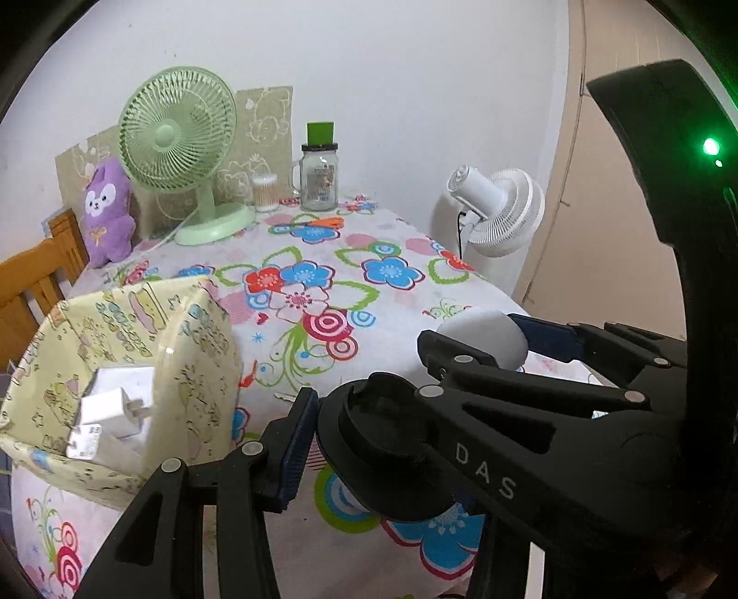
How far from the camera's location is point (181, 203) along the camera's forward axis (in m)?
0.497

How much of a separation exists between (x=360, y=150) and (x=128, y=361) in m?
0.673

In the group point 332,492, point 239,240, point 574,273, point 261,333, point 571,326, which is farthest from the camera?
point 574,273

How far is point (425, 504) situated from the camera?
90 mm

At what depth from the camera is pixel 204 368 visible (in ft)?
0.491

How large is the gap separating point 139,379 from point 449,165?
90.4 cm

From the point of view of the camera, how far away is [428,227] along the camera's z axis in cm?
88.4

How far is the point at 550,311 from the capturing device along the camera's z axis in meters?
1.158

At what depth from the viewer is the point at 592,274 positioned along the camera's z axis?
0.883m

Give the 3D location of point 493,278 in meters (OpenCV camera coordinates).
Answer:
(0.575, -0.204, 1.245)

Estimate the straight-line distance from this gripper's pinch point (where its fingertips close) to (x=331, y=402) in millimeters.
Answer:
22

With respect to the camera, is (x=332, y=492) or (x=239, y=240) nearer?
(x=332, y=492)

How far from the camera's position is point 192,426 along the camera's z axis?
0.121m

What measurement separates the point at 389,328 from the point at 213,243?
0.358 metres

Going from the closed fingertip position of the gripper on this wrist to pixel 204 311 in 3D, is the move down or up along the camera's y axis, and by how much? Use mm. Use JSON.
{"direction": "up", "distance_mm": 41}

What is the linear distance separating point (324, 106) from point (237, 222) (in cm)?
34.8

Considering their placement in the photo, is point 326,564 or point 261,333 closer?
point 326,564

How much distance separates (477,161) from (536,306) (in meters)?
0.787

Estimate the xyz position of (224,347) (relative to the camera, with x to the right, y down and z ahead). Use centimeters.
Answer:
(-11.0, 1.9, 19.2)

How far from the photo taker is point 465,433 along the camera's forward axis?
0.199ft

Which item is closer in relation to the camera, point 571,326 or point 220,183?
point 571,326

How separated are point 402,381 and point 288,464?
61mm

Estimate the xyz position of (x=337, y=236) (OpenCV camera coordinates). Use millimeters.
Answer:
(-56, -142, 450)

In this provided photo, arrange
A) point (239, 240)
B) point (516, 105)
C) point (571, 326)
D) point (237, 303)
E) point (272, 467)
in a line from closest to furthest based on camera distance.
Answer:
point (272, 467)
point (571, 326)
point (237, 303)
point (239, 240)
point (516, 105)

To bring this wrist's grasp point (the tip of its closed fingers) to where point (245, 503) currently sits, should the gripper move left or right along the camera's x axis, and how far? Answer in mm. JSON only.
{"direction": "left", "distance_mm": 31}

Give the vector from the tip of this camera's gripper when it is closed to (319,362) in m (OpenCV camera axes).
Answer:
(-0.047, 0.002, 0.121)

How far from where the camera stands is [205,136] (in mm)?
294
